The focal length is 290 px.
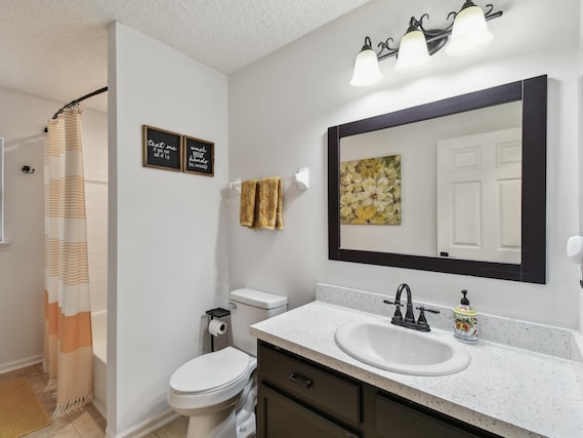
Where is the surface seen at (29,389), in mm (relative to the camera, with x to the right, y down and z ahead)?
(-2037, 1318, 2124)

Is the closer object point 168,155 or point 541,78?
point 541,78

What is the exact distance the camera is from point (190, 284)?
6.57ft

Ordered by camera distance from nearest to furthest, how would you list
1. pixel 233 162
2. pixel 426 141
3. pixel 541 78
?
pixel 541 78 < pixel 426 141 < pixel 233 162

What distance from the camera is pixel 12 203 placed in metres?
2.39

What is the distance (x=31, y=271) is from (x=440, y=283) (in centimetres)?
327

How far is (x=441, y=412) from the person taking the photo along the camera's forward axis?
2.76 ft

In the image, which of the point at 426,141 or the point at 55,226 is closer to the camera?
the point at 426,141

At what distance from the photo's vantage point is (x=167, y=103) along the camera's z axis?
73.6 inches

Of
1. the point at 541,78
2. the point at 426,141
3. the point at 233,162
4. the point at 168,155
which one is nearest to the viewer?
the point at 541,78

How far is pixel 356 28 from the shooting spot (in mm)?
1600

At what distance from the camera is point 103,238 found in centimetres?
285

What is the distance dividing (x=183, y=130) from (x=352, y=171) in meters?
1.21

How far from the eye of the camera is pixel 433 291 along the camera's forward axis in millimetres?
1353

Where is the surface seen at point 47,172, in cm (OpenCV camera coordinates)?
(-198, -37, 222)

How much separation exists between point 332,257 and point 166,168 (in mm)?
1221

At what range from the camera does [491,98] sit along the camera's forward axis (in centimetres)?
120

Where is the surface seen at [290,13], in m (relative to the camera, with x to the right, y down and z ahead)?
(-0.01, -1.15, 1.61)

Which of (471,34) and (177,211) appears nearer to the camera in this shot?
(471,34)

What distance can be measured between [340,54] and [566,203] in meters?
1.28

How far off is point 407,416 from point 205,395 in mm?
979

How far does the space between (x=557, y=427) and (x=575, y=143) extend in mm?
925

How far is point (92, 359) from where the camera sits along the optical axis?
6.57 ft
